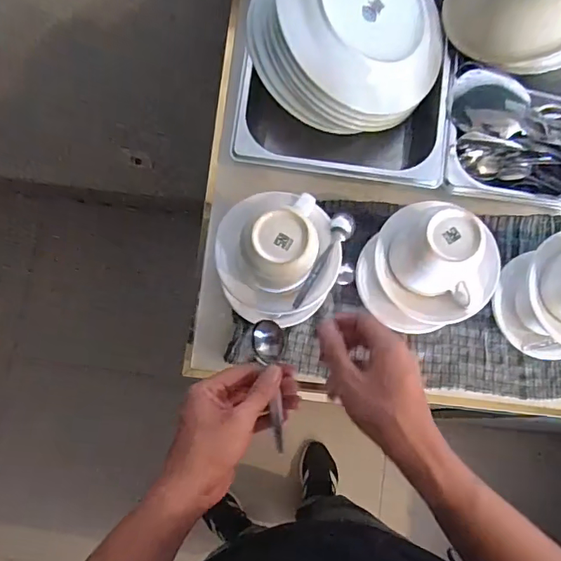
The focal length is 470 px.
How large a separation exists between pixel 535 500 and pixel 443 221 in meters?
1.453

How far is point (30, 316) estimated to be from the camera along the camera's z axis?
1643mm

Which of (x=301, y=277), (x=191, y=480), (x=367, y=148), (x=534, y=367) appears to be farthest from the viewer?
(x=367, y=148)

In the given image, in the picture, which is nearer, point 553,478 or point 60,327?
point 553,478

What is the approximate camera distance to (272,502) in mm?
1366

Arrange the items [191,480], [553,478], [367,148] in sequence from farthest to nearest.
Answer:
1. [553,478]
2. [367,148]
3. [191,480]

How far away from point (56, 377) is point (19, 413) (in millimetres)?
178

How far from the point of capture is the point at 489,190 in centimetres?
62.7

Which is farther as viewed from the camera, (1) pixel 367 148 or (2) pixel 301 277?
(1) pixel 367 148

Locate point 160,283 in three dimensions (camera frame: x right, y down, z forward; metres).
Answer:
(-0.424, 0.022, 1.659)

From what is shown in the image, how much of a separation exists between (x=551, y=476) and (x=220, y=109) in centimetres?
150.8

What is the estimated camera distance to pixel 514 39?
0.640 metres

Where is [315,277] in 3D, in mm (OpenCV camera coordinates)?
(37, 1, 533)

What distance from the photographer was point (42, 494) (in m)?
1.529

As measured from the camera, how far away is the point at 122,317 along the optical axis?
169.9 cm

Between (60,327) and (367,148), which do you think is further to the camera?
(60,327)

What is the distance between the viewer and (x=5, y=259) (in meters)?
1.626

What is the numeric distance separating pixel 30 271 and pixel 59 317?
186 mm

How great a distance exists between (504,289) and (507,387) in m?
0.127

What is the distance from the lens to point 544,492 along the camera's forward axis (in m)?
1.498

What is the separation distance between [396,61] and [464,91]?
3.73 inches

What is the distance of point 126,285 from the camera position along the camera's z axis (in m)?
1.695

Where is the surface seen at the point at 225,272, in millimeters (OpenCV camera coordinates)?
(-62, -5, 533)
